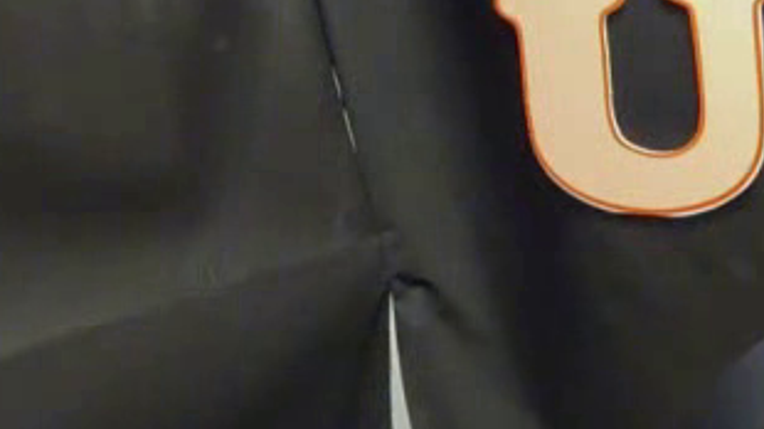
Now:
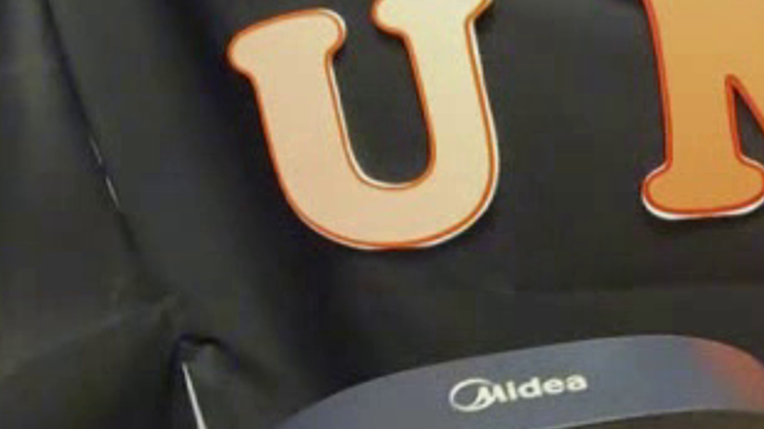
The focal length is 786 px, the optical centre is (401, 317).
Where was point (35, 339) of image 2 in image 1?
[259, 256]
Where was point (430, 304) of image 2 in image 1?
[666, 275]
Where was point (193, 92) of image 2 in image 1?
[441, 35]
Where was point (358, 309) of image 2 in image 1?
[586, 271]
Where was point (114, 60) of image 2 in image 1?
out of view
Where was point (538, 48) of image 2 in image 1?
out of view
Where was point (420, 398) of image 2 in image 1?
out of view
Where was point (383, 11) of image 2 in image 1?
out of view
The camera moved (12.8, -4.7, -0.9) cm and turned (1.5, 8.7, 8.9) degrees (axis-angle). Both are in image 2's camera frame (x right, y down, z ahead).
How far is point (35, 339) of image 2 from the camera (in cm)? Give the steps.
Same point in image 1: (259, 256)
Lens distortion: too large to triangulate
Estimated depth ≈ 84.8 cm
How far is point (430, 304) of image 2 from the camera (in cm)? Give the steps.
Same point in image 1: (666, 275)
Lens distortion: too large to triangulate
Estimated depth ≈ 89.0 cm
